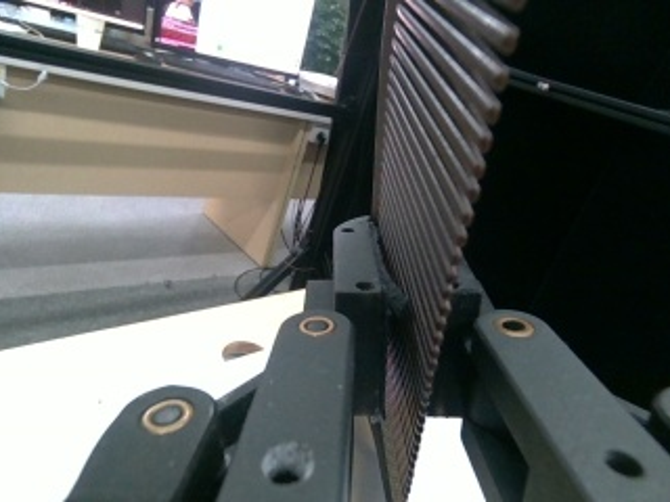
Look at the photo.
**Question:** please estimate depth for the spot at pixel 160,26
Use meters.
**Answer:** 1.594

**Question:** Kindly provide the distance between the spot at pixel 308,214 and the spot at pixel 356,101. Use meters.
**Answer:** 0.667

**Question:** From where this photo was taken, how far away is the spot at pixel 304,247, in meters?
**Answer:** 1.635

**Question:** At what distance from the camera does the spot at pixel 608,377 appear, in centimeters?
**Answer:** 105.8

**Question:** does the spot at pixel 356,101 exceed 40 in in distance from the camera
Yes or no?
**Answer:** Yes.

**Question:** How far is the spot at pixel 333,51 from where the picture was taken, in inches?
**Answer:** 81.6

